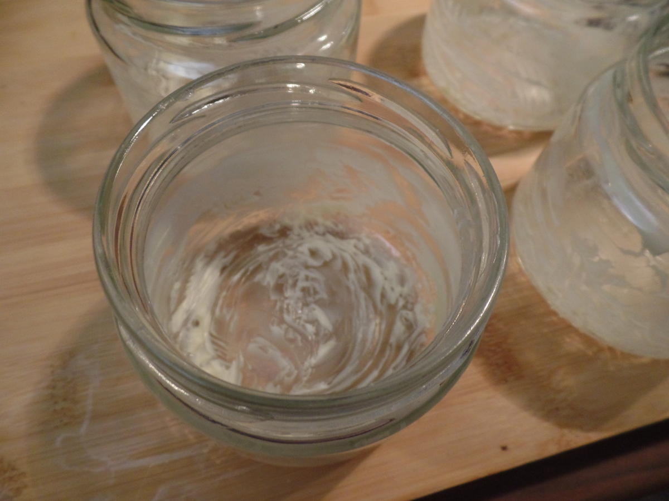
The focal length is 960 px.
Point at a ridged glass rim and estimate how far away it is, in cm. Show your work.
Position in the image: (304, 400)
Edges: (96, 260), (504, 260)
Size in pixels = 504 - 96 = 408 px
True size: about 6.5 cm
Depth = focal length * true size / size in pixels = 960 * 6.5 / 408 = 15.3 cm
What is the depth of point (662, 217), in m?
0.184
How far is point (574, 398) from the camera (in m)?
0.194
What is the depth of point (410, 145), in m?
0.184
